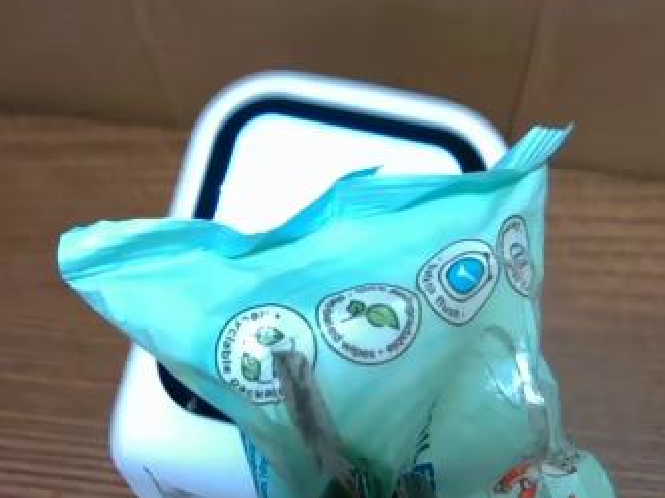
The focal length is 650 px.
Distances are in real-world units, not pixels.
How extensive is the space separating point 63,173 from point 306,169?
16.3 centimetres

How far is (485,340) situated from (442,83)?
0.18 meters

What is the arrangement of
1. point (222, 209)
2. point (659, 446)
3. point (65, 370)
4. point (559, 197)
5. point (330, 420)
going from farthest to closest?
point (559, 197) → point (65, 370) → point (659, 446) → point (222, 209) → point (330, 420)

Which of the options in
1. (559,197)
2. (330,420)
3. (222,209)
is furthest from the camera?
(559,197)

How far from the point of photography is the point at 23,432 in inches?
9.24

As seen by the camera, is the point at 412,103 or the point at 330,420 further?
the point at 412,103

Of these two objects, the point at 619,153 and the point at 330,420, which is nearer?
the point at 330,420

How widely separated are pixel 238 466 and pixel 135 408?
1.23 inches

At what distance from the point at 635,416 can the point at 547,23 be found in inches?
5.63

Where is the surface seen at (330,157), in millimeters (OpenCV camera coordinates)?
(0, -24, 177)

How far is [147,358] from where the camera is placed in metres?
0.17

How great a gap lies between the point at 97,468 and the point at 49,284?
0.261ft

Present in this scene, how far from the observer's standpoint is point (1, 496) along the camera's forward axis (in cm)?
22.3

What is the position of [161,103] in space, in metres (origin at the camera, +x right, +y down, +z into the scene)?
(-0.075, -0.064, 0.295)

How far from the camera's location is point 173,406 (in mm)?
169

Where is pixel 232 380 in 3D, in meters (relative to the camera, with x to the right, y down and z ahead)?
(-0.014, 0.019, 0.092)

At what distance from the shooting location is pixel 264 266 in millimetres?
96

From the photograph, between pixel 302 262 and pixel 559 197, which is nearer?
pixel 302 262

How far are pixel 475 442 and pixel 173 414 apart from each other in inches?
3.82

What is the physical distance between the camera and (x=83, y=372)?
9.64 inches

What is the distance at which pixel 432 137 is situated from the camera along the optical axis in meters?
0.18

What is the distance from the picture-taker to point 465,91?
0.857 ft

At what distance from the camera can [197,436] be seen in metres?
0.17
